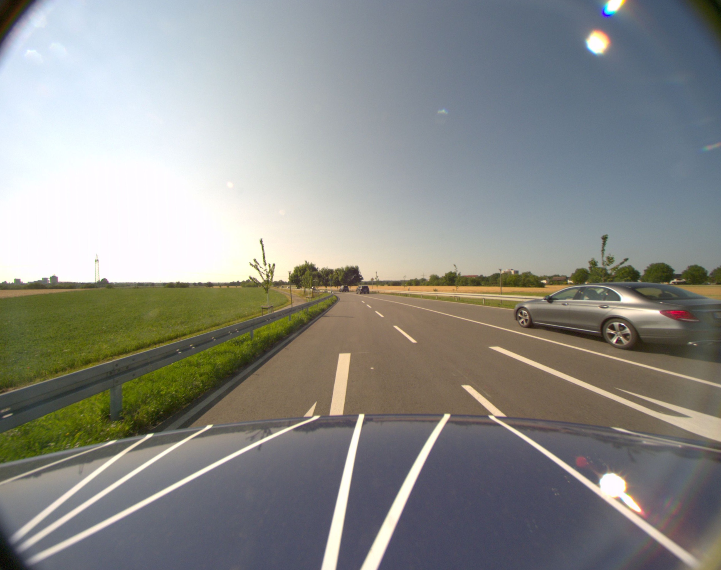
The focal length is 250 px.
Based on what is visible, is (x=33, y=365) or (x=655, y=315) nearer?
(x=655, y=315)

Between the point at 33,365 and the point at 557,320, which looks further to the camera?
the point at 33,365

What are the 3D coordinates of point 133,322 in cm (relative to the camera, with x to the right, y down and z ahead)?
(-2191, 332, 2425)

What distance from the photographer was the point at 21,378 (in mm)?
10333

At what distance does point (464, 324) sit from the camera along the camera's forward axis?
1051 cm

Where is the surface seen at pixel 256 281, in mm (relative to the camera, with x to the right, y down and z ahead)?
(-6714, -407, 16174)

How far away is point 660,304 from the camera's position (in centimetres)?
552

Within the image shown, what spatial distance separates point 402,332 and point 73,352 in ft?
60.9

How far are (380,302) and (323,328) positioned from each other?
46.7ft

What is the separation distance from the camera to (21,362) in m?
12.3

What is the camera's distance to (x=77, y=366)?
12155mm

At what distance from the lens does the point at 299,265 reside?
77.3 m

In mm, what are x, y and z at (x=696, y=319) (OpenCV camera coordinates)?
(5720, 540, 4329)

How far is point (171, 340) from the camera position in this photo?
714 inches

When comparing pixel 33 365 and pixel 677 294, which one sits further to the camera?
pixel 33 365

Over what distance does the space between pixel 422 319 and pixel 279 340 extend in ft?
23.2

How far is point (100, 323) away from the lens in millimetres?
23443

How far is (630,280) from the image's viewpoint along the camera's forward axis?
13126mm

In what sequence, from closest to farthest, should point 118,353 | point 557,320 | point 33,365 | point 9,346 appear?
point 557,320, point 33,365, point 118,353, point 9,346

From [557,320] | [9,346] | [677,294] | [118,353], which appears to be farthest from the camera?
[9,346]

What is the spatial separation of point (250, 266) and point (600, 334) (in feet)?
51.7

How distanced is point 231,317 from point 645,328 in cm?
3018

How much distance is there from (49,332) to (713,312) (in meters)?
33.6
